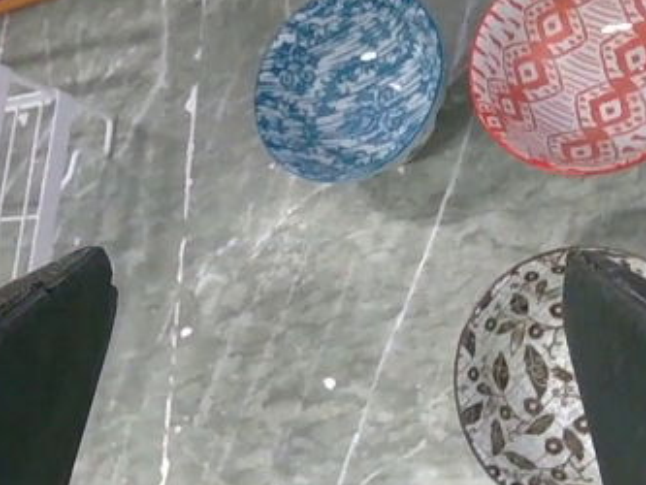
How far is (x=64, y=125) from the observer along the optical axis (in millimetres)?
542

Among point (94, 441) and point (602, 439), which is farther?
point (94, 441)

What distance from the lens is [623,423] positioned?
119mm

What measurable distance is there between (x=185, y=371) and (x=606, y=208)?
0.279 m

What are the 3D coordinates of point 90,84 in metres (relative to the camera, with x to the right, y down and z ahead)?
(-0.184, -0.126, 0.605)

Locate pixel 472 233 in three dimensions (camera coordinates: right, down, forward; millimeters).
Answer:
(84, -5, 424)

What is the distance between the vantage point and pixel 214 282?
0.505 metres

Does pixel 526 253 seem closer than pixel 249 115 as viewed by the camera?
Yes

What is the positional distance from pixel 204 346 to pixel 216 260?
0.055 m

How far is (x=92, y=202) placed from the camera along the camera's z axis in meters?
0.576

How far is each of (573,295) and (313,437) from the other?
325mm

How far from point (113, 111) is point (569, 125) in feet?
1.147

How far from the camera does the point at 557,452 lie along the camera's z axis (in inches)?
14.26

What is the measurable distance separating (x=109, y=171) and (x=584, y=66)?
1.147ft

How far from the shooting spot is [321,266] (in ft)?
1.536

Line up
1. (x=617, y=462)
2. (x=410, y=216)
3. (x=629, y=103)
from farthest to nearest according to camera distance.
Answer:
(x=410, y=216) > (x=629, y=103) > (x=617, y=462)

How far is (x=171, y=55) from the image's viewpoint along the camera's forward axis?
56.7 centimetres

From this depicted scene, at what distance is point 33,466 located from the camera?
11.8 cm

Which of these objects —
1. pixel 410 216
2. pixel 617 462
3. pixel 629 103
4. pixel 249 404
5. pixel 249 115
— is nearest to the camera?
pixel 617 462

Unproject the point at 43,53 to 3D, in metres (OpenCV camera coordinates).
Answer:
(-0.235, -0.160, 0.642)

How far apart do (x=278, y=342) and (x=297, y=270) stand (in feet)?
0.147

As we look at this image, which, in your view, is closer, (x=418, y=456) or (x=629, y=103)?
(x=629, y=103)

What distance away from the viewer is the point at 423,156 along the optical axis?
1.469 ft
